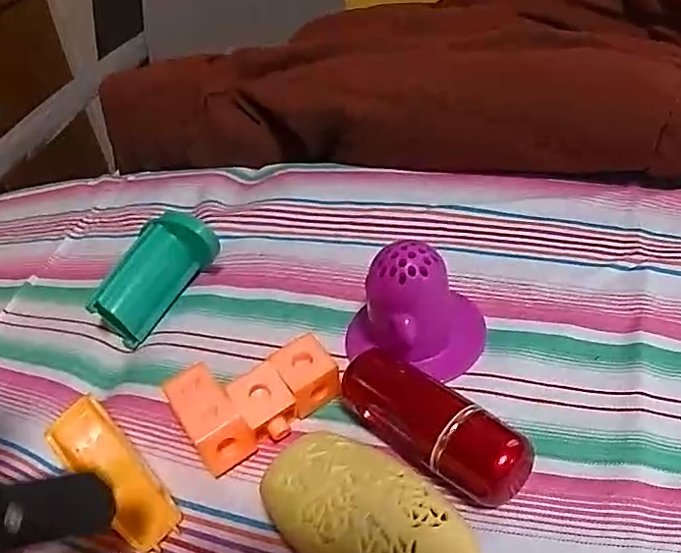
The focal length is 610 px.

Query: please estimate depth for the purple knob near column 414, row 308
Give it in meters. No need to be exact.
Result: 0.22
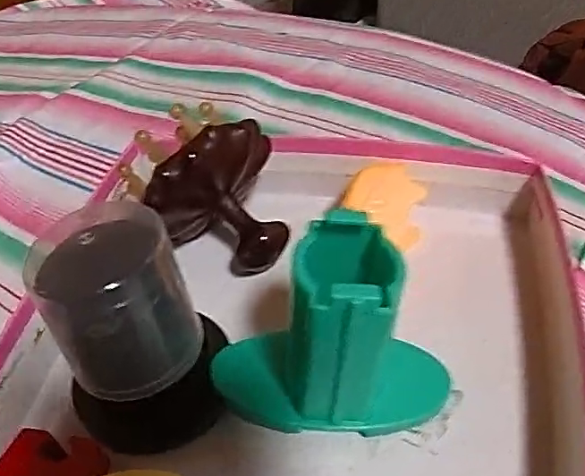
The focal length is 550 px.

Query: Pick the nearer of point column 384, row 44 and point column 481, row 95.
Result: point column 481, row 95
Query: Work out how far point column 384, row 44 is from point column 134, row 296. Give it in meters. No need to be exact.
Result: 0.32
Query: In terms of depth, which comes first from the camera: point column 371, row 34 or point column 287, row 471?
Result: point column 287, row 471
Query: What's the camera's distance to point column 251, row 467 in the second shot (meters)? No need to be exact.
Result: 0.15
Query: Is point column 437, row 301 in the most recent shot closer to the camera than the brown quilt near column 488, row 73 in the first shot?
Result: yes
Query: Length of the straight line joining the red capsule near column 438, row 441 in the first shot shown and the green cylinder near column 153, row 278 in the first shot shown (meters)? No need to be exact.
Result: 0.17
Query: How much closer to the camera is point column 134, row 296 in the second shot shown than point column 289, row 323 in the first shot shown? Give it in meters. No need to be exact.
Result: 0.13
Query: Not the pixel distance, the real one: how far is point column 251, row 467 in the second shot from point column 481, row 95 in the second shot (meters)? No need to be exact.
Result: 0.27
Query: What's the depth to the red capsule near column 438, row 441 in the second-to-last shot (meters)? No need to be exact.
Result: 0.18
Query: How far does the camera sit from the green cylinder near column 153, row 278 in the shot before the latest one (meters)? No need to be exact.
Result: 0.29
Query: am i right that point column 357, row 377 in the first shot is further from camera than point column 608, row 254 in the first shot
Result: no
